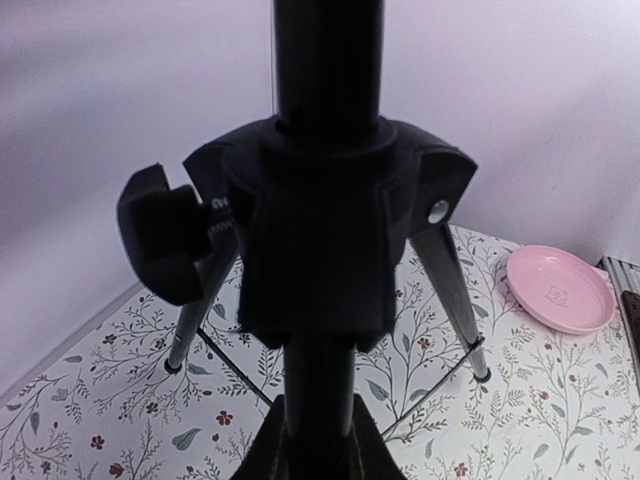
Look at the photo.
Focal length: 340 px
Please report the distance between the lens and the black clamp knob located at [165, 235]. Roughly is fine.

5 centimetres

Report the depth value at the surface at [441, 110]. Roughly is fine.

57 centimetres

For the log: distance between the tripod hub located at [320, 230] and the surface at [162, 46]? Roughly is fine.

50 centimetres

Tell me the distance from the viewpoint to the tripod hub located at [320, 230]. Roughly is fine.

5 centimetres

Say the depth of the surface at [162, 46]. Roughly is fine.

40 centimetres

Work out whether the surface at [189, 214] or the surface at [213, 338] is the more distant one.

the surface at [213, 338]

